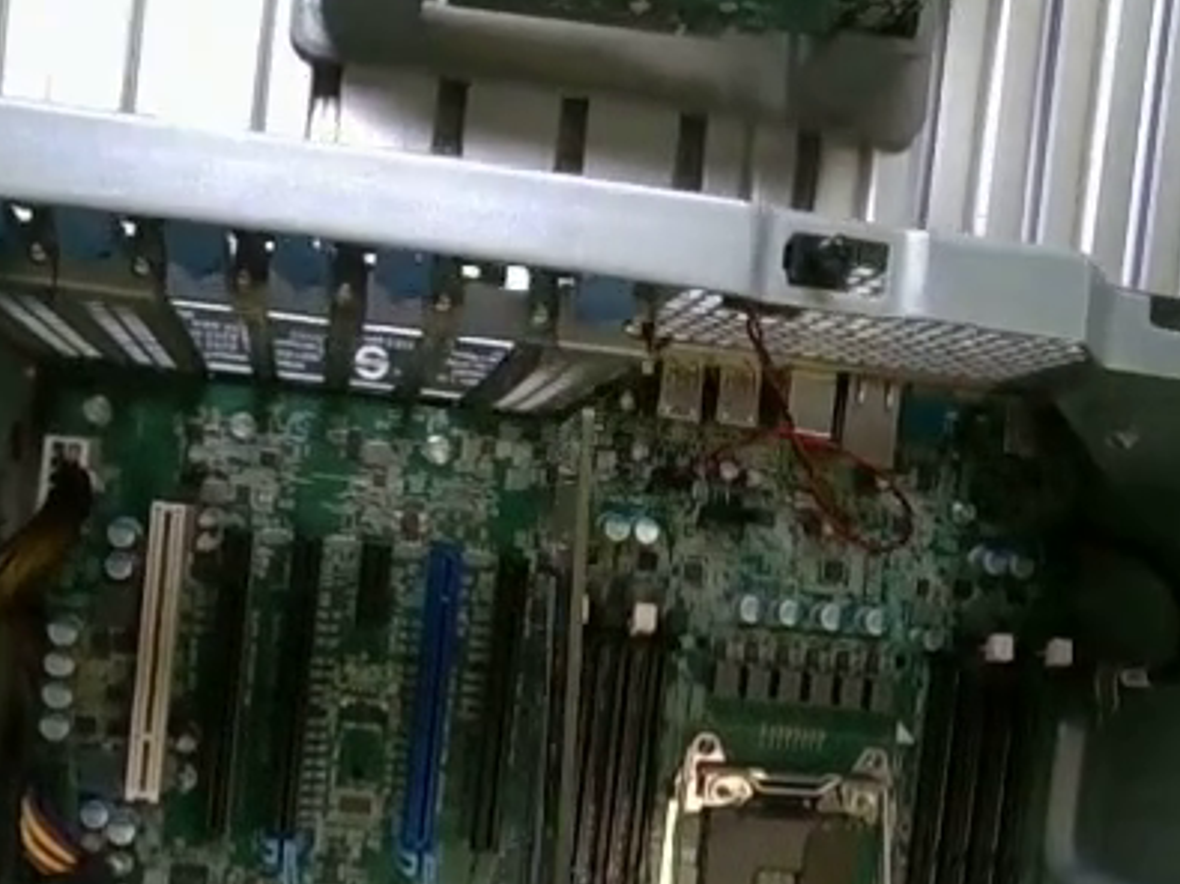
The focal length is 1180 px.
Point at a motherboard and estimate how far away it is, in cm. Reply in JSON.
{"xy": [342, 616], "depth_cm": 35.6}
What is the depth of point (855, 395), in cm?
34.0
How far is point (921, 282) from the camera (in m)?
0.215
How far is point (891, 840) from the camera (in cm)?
37.9
